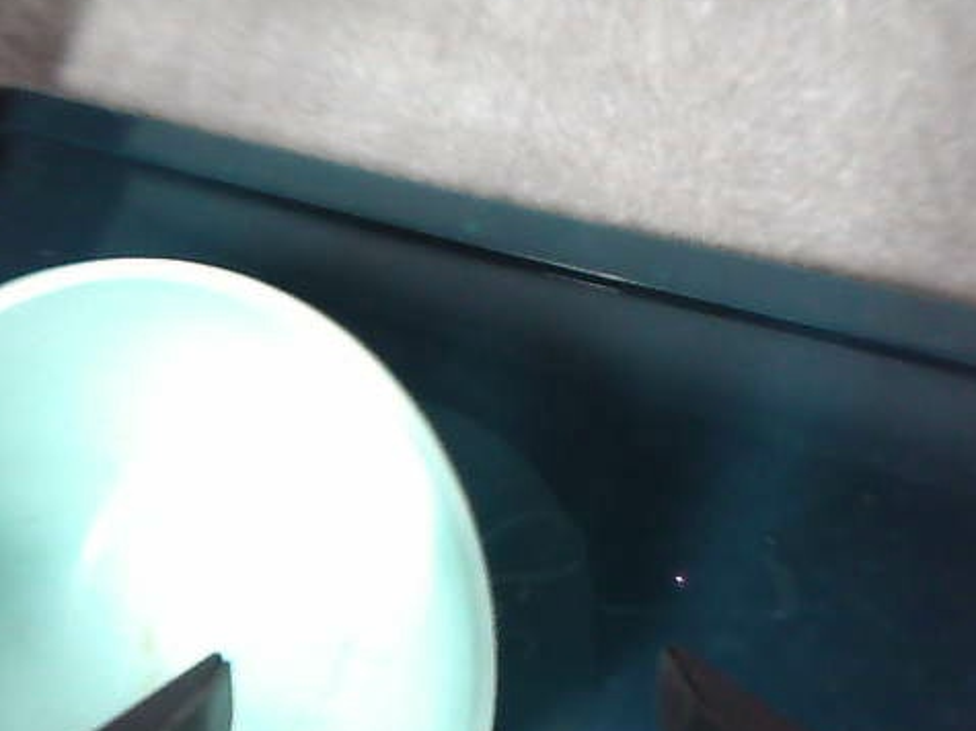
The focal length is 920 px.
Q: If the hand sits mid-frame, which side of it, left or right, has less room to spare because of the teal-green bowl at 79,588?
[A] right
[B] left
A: B
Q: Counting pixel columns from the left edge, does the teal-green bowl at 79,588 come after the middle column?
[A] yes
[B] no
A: B
